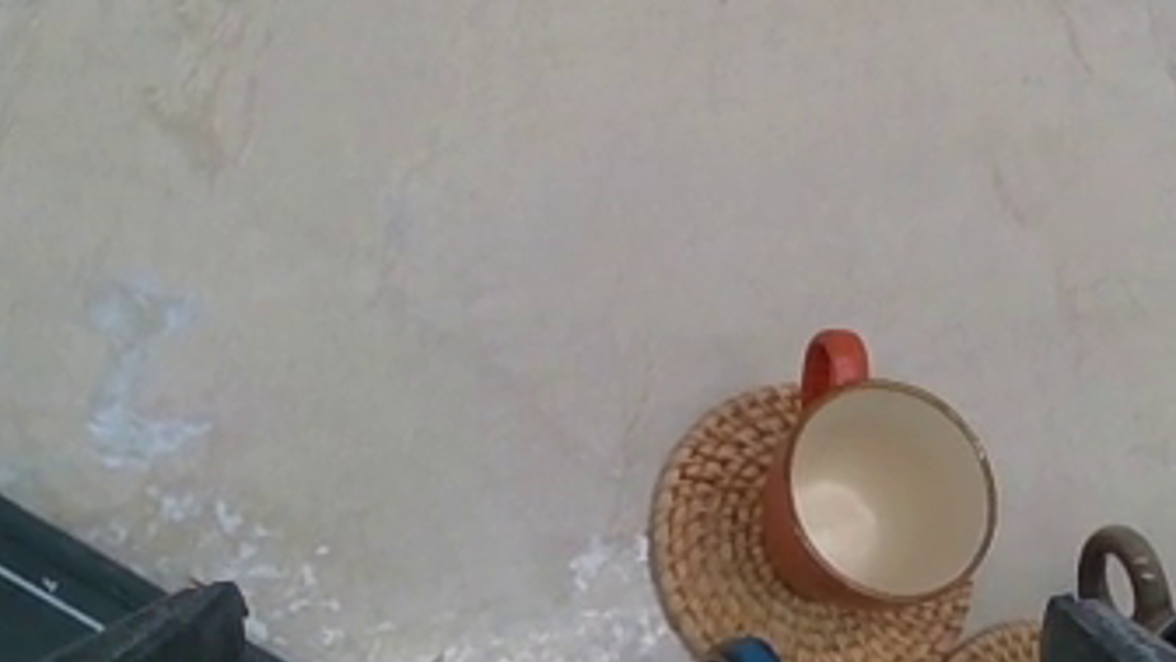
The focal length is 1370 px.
- Of the two sideways gaps around the orange-tan ceramic cup, is the gap to the left border the larger one?
= yes
- Suppose someone pokes the orange-tan ceramic cup so it slides left in the picture; does it go toward the centre or away from the centre of the frame?
= toward the centre
